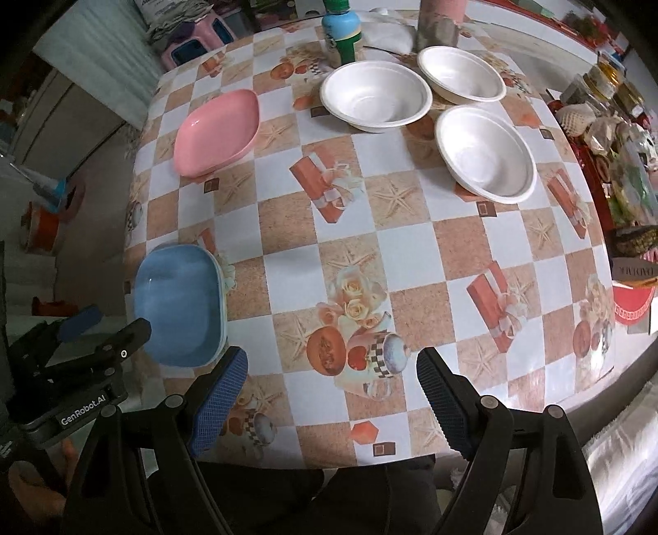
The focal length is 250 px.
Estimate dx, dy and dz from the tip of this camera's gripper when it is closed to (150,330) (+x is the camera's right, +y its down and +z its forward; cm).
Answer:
(-13.1, -0.1, 1.6)

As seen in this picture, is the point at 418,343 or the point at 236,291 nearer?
the point at 418,343

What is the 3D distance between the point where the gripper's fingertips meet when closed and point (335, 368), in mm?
131

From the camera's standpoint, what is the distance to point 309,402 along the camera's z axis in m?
0.25

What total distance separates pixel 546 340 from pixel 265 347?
0.33 meters

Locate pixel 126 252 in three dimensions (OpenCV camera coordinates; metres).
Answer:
(-0.313, -0.044, 0.293)

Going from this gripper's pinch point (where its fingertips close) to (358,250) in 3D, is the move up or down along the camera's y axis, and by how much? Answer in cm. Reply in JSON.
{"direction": "up", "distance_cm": 6.8}

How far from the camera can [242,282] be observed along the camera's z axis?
269 mm

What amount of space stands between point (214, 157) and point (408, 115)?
0.26 m

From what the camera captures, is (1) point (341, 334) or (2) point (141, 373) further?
(2) point (141, 373)

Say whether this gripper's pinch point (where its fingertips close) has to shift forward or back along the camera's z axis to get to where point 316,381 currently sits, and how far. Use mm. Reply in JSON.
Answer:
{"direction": "forward", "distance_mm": 120}

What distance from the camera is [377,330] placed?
247mm

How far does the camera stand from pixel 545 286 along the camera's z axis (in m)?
0.22

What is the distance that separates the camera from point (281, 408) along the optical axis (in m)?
0.25

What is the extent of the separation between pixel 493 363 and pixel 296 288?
0.23 metres

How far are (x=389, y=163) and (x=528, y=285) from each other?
0.21m

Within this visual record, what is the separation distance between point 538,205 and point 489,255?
11.1 cm

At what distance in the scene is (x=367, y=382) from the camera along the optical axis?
243mm

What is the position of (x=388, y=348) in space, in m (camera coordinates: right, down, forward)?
(0.057, 0.067, 0.244)

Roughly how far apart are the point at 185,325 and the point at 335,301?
0.18 metres

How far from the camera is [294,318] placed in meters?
0.26

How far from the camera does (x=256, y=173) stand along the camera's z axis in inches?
11.01

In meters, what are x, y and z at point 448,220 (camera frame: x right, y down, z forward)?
(0.125, -0.065, 0.246)

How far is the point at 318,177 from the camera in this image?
0.883 ft
